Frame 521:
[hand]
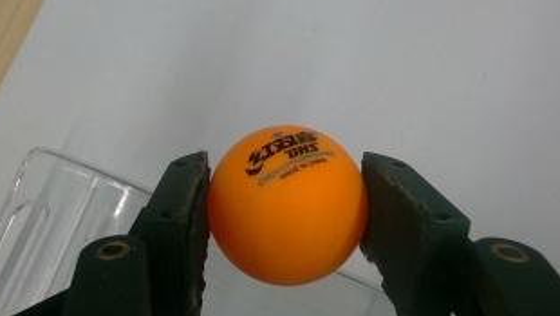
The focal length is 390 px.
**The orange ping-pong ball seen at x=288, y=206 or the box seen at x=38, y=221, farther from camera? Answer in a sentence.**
Between the box seen at x=38, y=221 and the orange ping-pong ball seen at x=288, y=206, the one that lies farther from the camera is the box.

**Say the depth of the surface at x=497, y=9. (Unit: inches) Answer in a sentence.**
The distance from the camera to the surface at x=497, y=9 comes out to 11.8 inches.

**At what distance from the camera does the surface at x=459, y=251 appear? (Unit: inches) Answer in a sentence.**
The z-distance from the camera to the surface at x=459, y=251 is 2.8 inches.

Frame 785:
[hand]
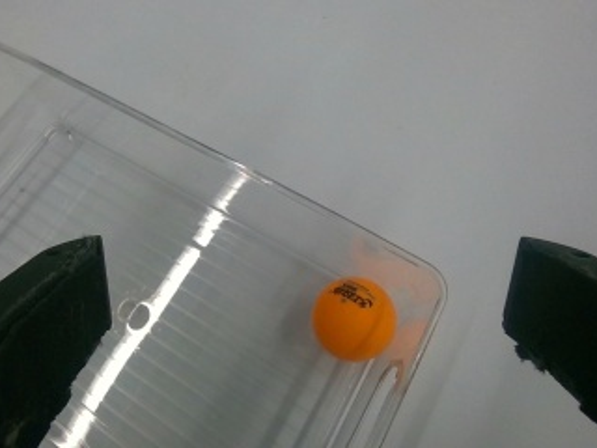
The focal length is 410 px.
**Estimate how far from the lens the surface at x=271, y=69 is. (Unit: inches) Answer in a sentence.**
The surface at x=271, y=69 has a depth from the camera of 11.4 inches.

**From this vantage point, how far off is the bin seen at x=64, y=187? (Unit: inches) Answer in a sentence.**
The distance between the lens and the bin seen at x=64, y=187 is 10.1 inches.

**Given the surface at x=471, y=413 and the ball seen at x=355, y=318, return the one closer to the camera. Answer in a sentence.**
When the surface at x=471, y=413 and the ball seen at x=355, y=318 are compared by distance to the camera, the closer is the ball seen at x=355, y=318.

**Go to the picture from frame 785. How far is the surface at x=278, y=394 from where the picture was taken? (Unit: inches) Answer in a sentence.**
From the lens, the surface at x=278, y=394 is about 8.5 inches away.

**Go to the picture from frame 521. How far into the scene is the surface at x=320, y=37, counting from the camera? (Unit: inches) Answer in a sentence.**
From the look of it, the surface at x=320, y=37 is 12.3 inches from the camera.

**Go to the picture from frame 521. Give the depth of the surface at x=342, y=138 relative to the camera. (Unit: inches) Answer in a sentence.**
Measured from the camera, the surface at x=342, y=138 is 11.6 inches away.

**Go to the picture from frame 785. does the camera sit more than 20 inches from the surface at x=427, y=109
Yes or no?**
no

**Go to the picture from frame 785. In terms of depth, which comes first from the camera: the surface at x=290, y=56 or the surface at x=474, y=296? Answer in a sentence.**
Of the surface at x=290, y=56 and the surface at x=474, y=296, nearest the camera position is the surface at x=474, y=296.

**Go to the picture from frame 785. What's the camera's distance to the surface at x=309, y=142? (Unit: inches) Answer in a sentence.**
Measured from the camera, the surface at x=309, y=142 is 10.6 inches away.

